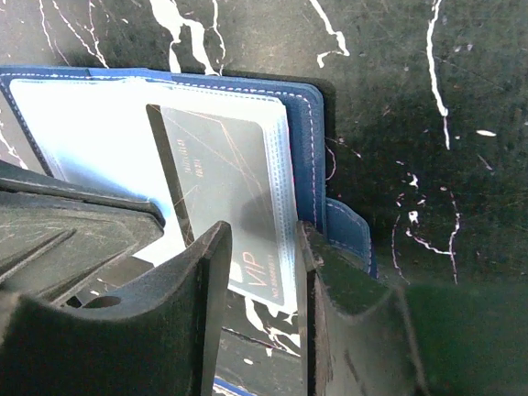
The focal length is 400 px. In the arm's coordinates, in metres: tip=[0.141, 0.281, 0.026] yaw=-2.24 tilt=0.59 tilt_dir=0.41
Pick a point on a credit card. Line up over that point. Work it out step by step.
Credit card: at (222, 170)
Where the gripper would land: (267, 222)
Error right in the picture ≈ -0.018 m
Error up in the picture ≈ 0.019 m
Picture right, in the arm's axes = (cos(yaw), sin(yaw)) = (cos(-2.24), sin(-2.24)) = (-0.620, -0.784)
Picture up, in the arm's axes = (-sin(yaw), cos(yaw)) = (0.784, -0.620)
Move = error right × picture right + error up × picture up = -0.018 × (-0.620, -0.784) + 0.019 × (0.784, -0.620) = (0.026, 0.002) m
New position = tip + move = (0.141, 0.281) + (0.026, 0.002) = (0.167, 0.283) m
Length of the move = √(0.026² + 0.002²) = 0.026 m
Already lined up (within 0.02 m)? 0.026 ≥ 0.02, so no
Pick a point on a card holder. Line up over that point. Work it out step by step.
Card holder: at (309, 133)
Where the gripper would land: (267, 222)
Error right in the picture ≈ 0.015 m
Error up in the picture ≈ 0.041 m
Picture right, in the arm's axes = (cos(yaw), sin(yaw)) = (cos(-2.24), sin(-2.24)) = (-0.620, -0.784)
Picture up, in the arm's axes = (-sin(yaw), cos(yaw)) = (0.784, -0.620)
Move = error right × picture right + error up × picture up = 0.015 × (-0.620, -0.784) + 0.041 × (0.784, -0.620) = (0.023, -0.037) m
New position = tip + move = (0.141, 0.281) + (0.023, -0.037) = (0.164, 0.244) m
Length of the move = √(0.023² + (-0.037)²) = 0.044 m
Already lined up (within 0.02 m)? 0.044 ≥ 0.02, so no
